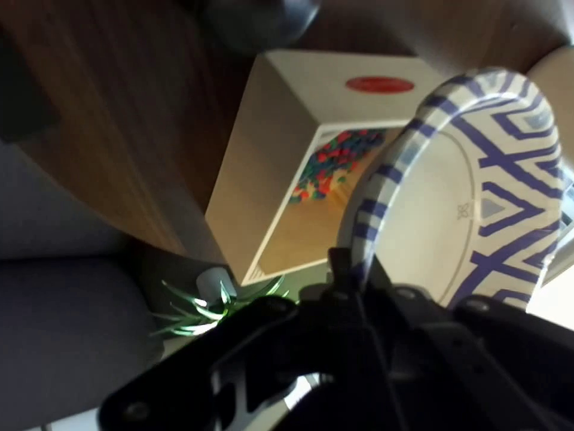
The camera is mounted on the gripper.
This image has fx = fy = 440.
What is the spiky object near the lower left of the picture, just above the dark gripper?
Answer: It is a plant with narrow green leaves.
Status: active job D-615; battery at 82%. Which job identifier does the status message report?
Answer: D-615
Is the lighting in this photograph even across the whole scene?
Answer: No, much of the scene is dim, while the right edge is considerably brighter.
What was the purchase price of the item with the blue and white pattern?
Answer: The photograph cannot show that.
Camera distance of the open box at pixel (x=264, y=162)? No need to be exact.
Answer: 0.24 meters
